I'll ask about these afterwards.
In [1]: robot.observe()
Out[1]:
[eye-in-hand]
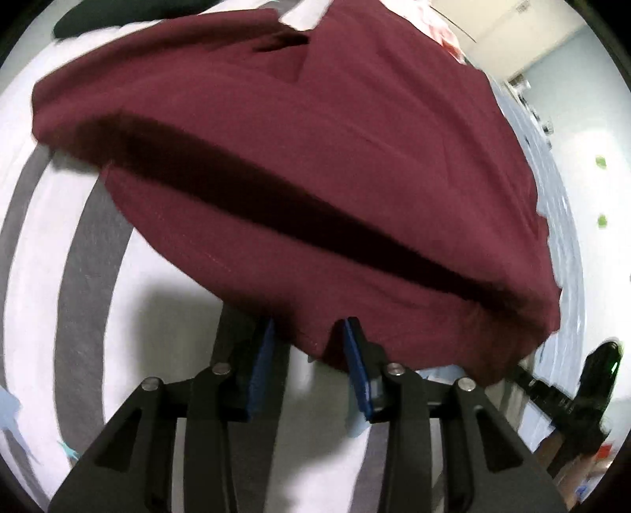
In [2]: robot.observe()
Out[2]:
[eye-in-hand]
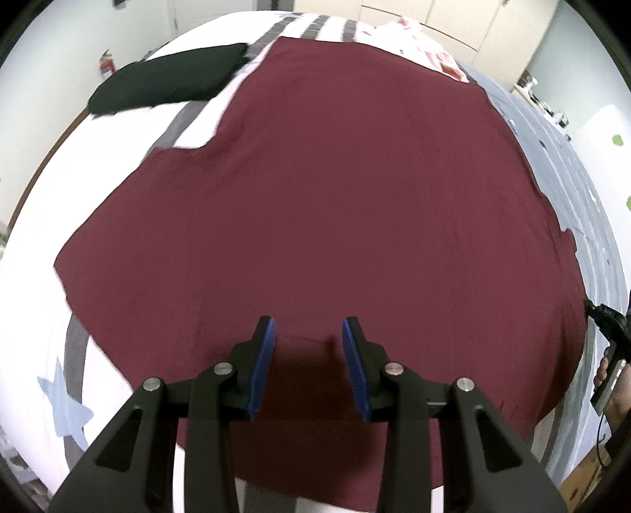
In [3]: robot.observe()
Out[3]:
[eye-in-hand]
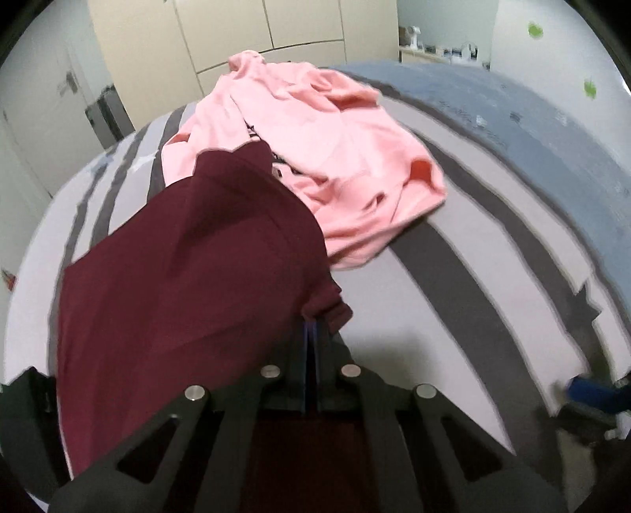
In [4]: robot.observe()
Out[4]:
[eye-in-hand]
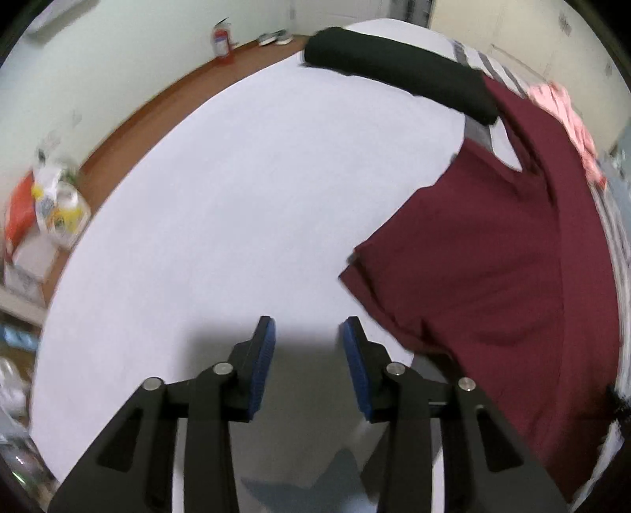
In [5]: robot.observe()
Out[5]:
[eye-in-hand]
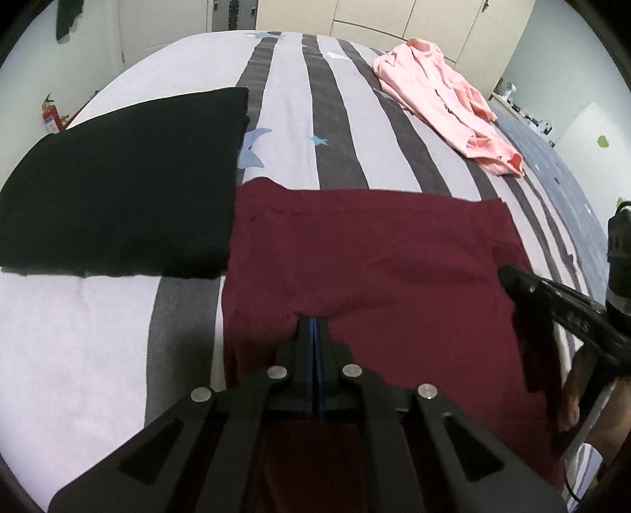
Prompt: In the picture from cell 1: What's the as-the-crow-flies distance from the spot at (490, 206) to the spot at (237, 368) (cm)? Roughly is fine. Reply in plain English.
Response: Best guess: 23 cm.

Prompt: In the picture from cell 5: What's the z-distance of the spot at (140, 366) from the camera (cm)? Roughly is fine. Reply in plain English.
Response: Roughly 10 cm from the viewpoint.

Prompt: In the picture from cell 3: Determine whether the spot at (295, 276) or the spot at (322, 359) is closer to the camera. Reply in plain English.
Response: The spot at (322, 359) is closer.

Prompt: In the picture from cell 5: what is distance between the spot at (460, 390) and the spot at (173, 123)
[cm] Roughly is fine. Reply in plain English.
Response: Estimated: 27 cm.

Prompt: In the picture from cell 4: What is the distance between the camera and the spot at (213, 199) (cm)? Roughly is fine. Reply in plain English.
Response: The depth is 16 cm.

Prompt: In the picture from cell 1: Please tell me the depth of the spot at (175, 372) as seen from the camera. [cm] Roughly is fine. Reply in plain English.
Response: Depth: 10 cm.

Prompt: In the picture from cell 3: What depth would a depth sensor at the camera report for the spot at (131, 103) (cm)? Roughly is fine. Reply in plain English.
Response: I'd say 75 cm.

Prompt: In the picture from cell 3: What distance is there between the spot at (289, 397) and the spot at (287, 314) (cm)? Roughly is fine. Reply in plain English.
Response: My estimate is 5 cm.

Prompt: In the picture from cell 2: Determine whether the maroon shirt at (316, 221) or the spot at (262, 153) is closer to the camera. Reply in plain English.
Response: I'd say the maroon shirt at (316, 221).

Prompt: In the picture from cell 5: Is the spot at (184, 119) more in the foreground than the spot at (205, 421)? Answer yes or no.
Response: No.

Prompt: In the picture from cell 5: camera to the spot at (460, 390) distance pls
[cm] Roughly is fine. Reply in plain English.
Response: The spot at (460, 390) sits about 11 cm away.

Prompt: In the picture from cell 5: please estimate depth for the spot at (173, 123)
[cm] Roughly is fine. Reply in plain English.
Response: About 15 cm.

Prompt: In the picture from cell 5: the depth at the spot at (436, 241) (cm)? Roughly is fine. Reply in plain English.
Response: Estimated at 16 cm.

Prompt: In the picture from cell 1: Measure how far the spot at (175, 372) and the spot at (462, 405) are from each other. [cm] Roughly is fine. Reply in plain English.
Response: Around 12 cm.

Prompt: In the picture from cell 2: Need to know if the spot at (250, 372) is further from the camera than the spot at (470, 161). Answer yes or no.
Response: No.

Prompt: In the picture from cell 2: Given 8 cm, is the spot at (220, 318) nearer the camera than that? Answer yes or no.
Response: No.

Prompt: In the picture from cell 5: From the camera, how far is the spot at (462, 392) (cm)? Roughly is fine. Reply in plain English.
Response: The camera is 11 cm from the spot at (462, 392).

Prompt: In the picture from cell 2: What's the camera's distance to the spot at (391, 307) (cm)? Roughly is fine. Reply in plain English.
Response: That's 14 cm.

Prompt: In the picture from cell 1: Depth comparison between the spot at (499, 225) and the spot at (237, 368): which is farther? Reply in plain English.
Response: the spot at (499, 225)

